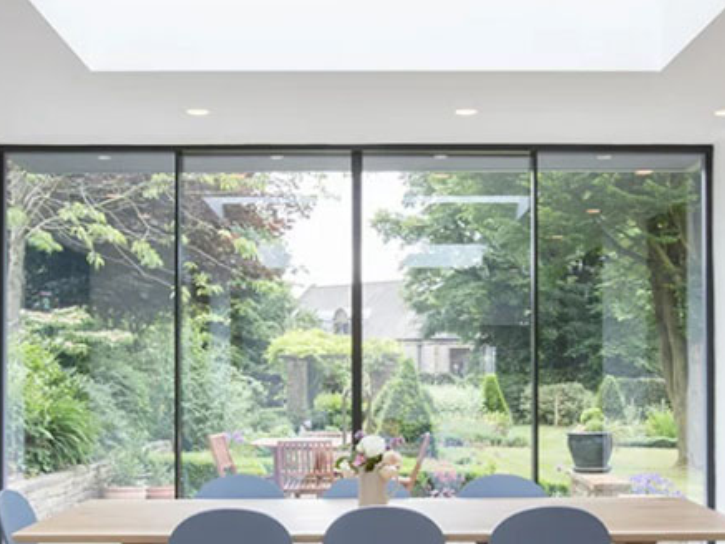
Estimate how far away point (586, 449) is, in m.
5.637
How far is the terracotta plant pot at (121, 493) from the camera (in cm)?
561.3
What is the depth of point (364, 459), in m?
3.879
